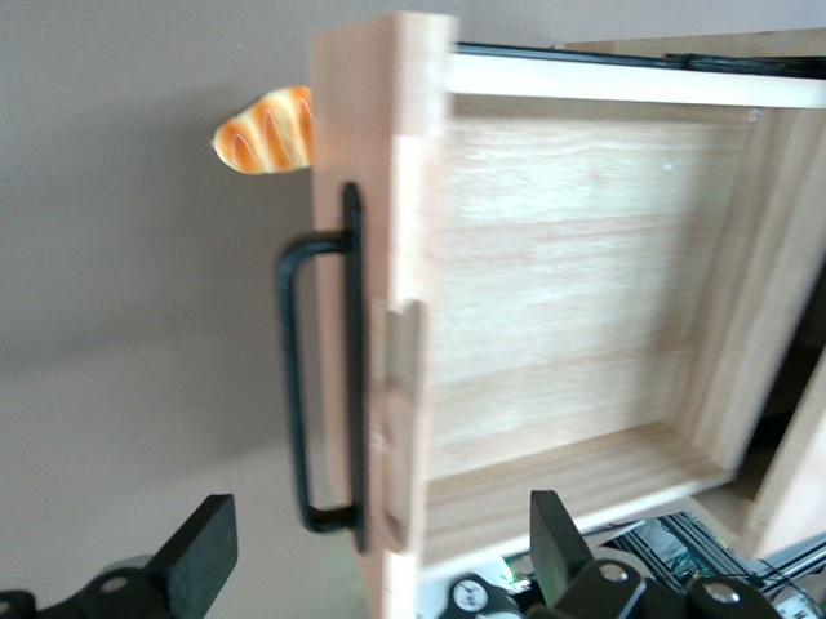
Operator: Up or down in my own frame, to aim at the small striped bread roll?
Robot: Up.
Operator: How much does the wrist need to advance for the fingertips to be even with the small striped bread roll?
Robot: About 258 millimeters.
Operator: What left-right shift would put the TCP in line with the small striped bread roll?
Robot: 104 millimeters to the left.
